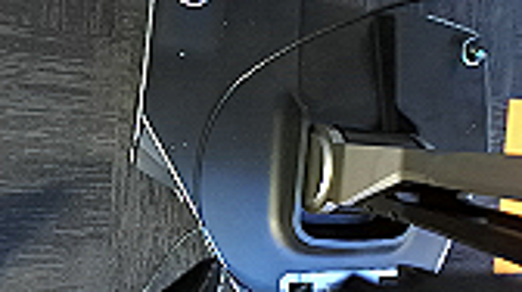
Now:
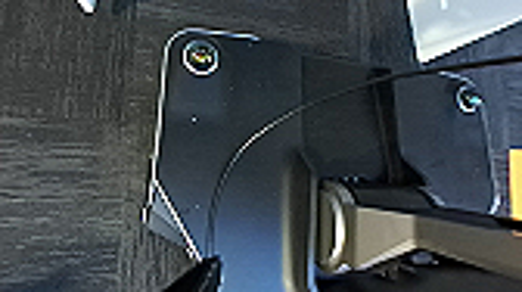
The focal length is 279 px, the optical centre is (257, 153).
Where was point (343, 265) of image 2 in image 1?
[328, 203]
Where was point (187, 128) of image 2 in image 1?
[175, 63]
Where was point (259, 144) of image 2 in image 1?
[251, 82]
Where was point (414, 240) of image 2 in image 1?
[400, 172]
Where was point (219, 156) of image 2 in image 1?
[208, 95]
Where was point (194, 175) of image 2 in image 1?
[182, 112]
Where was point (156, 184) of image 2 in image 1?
[144, 120]
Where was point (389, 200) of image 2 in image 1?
[380, 143]
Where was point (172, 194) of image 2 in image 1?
[160, 130]
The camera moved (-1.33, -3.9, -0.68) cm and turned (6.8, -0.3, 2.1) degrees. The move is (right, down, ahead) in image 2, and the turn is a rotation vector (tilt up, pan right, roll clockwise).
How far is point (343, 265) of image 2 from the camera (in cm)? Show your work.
Same point in image 1: (328, 203)
Lens distortion: small
Corrected for the turn = (328, 203) rotated by (-6.8, 0.3, -2.1) degrees = (334, 235)
Shift in y = 235 - 265 = -30 px
Pixels from centre = 235 - 153 = 82 px
Depth = (focal length · move down - pixels from centre · move ahead) / shift = (279 · (-3.9) - 82 · (-0.68)) / (-30) = (-1088.1 - (-55.76)) / (-30) = -1032.34 / (-30) = 34.4 cm
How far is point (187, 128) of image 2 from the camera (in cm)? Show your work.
Same point in image 1: (175, 63)
Lens distortion: small
Corrected for the turn = (175, 63) rotated by (-6.8, 0.3, -2.1) degrees = (176, 101)
Shift in y = 101 - 128 = -27 px
Pixels from centre = 101 - 153 = -52 px
Depth = (focal length · move down - pixels from centre · move ahead) / shift = (279 · (-3.9) - (-52) · (-0.68)) / (-27) = (-1088.1 - 35.36) / (-27) = -1123.46 / (-27) = 41.6 cm
